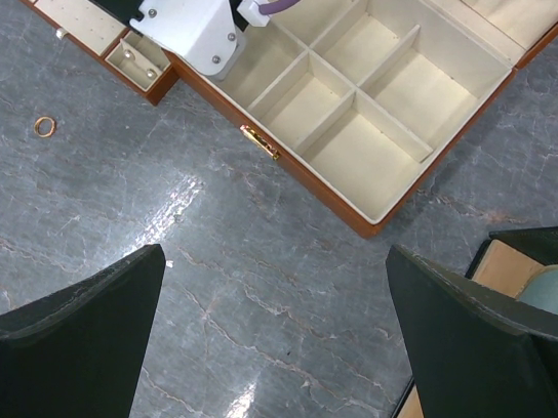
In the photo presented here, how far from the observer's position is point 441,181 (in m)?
0.36

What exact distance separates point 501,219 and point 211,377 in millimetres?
287

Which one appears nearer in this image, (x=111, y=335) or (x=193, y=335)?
(x=111, y=335)

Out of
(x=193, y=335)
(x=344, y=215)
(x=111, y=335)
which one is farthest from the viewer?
(x=193, y=335)

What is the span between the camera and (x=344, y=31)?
1.209 ft

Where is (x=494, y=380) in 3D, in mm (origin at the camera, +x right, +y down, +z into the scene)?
(42, 33, 78)

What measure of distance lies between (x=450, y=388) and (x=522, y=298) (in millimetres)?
261

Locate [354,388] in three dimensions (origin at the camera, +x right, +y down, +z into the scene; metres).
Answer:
(0.063, 0.151, 0.339)

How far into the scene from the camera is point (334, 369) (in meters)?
0.34

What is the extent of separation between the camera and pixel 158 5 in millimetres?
274

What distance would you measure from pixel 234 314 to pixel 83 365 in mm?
267

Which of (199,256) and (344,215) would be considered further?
(199,256)

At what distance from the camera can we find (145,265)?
132 mm

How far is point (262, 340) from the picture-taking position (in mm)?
348

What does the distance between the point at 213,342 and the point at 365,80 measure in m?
0.26

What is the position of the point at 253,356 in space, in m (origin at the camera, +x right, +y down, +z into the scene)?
(-0.022, 0.126, 0.346)

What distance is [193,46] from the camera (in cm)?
27.4

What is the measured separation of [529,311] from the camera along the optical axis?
8.5 centimetres

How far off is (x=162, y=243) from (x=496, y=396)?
1.054ft

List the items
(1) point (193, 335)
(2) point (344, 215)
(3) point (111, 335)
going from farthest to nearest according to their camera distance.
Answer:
(1) point (193, 335) → (2) point (344, 215) → (3) point (111, 335)

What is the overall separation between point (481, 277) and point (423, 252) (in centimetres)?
5.0

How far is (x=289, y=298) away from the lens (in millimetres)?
351
